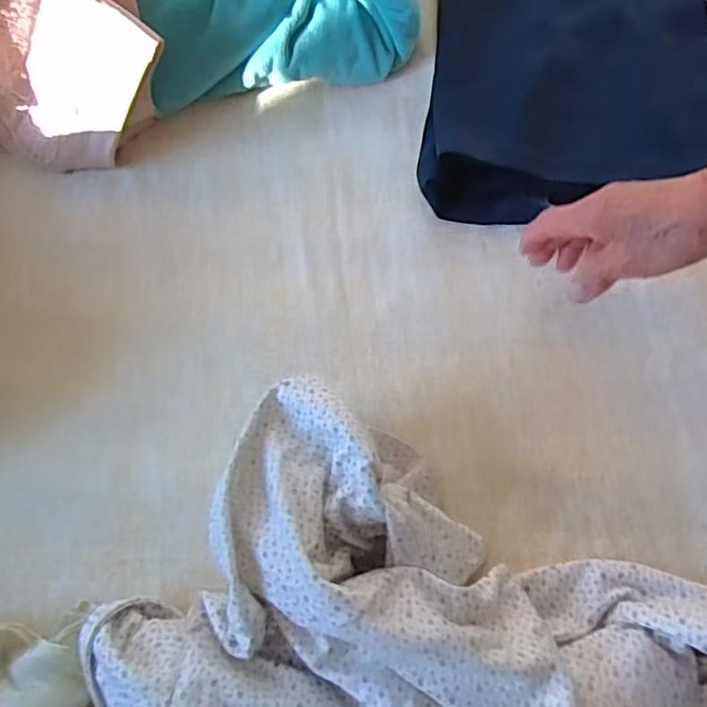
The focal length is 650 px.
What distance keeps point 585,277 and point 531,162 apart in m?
0.14

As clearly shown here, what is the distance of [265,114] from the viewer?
61.6 centimetres

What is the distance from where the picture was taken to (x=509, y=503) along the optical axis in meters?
0.50

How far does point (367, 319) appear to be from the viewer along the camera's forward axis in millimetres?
557

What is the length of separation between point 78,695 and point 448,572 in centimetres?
25.8

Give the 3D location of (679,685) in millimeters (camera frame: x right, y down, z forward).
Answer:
(211, 212, 434)

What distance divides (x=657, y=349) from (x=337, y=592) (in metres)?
0.31

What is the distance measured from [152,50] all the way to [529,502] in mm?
470

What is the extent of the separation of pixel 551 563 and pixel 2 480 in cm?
42.2

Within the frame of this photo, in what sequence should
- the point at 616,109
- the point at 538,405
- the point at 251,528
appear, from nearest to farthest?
1. the point at 251,528
2. the point at 538,405
3. the point at 616,109

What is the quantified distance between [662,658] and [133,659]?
34.4cm

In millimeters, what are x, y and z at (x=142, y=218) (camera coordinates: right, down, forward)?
(-194, -126, 592)

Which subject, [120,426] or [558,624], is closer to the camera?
[558,624]

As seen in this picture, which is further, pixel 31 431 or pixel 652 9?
pixel 652 9

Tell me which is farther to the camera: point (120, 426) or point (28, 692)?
point (120, 426)

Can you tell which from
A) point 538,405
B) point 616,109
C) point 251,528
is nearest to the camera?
point 251,528

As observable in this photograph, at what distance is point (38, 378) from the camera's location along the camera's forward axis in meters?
0.54

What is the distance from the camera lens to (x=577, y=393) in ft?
1.70

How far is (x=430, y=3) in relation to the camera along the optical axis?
62.4 cm

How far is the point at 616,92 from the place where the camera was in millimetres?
575

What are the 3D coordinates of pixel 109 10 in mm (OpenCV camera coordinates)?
(-195, -275, 497)

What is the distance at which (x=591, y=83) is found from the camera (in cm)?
58.0

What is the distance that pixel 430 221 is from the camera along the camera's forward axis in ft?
1.89
